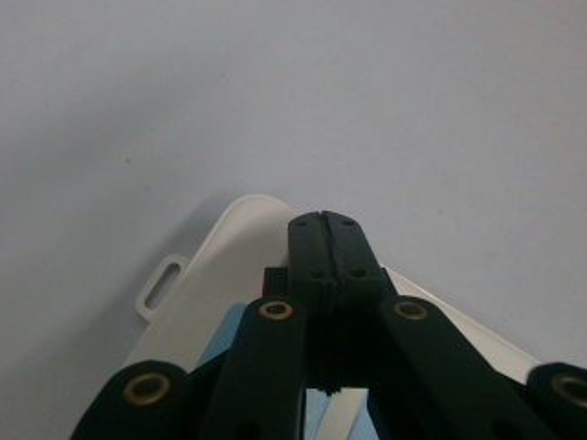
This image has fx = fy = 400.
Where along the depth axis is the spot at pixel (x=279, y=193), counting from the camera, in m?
about 0.151 m
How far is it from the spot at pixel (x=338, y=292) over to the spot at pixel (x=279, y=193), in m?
about 0.078 m
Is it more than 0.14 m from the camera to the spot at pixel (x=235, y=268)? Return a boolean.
false
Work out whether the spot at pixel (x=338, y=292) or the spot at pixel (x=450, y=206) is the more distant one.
the spot at pixel (x=450, y=206)
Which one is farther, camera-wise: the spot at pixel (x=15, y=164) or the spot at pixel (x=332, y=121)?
the spot at pixel (x=332, y=121)
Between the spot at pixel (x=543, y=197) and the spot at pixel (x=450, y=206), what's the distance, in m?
about 0.053 m
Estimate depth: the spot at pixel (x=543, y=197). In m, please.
about 0.187 m
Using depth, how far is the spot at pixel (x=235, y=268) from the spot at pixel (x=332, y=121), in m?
about 0.086 m
